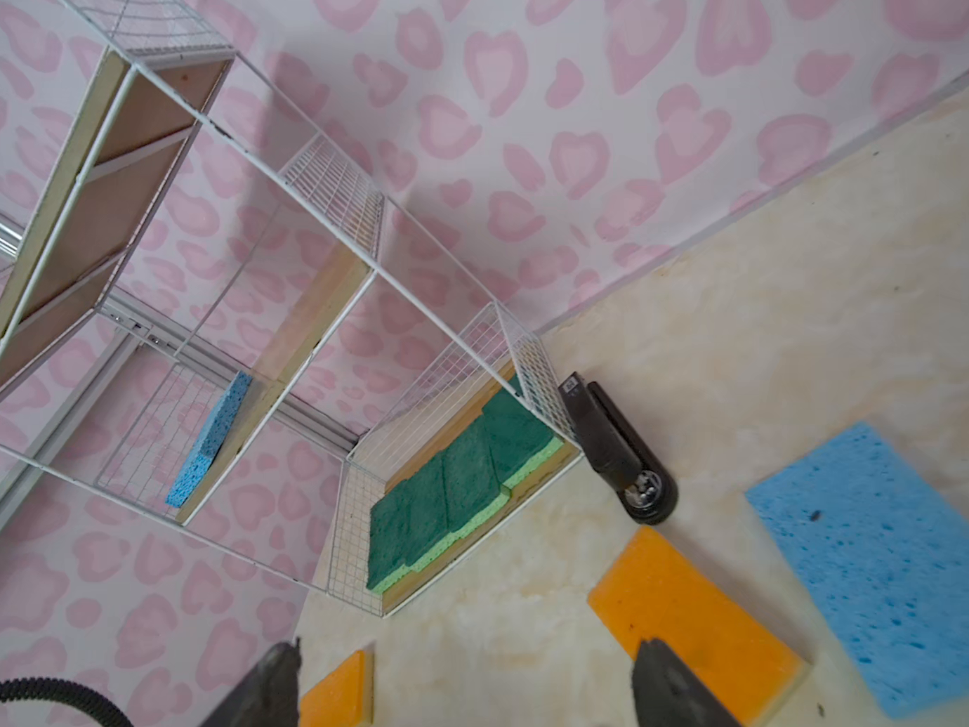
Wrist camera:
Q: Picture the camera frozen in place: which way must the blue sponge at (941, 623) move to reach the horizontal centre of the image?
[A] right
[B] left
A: [B]
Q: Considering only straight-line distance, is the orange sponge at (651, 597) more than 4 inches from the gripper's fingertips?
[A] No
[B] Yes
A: [B]
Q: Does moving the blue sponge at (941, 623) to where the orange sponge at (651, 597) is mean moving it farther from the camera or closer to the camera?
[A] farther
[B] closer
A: [A]
